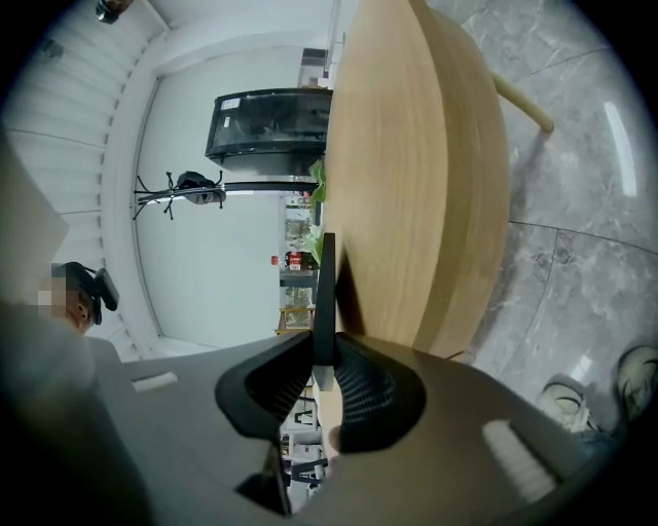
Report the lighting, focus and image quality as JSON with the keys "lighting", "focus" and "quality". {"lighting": "bright indoor light with reflections on the floor", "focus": "slightly soft", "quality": "fisheye distortion with dark corners"}
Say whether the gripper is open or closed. The gripper looks closed or nearly so, with its two black fingers close together.
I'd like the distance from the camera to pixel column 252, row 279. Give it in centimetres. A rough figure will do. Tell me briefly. Pixel column 252, row 279 is at a depth of 147 centimetres.
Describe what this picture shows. A sideways fisheye view from a gripper shows a pale wooden table on a grey marbled tile floor, with a black coat stand, a dark glossy screen-like object and a person with a pixelated face.
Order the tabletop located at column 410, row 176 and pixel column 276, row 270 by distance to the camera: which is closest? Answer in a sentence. The tabletop located at column 410, row 176 and pixel column 276, row 270 differ in depth, and the closer of them is the tabletop located at column 410, row 176.
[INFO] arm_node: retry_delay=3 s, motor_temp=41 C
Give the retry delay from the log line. The retry delay is 3 s.
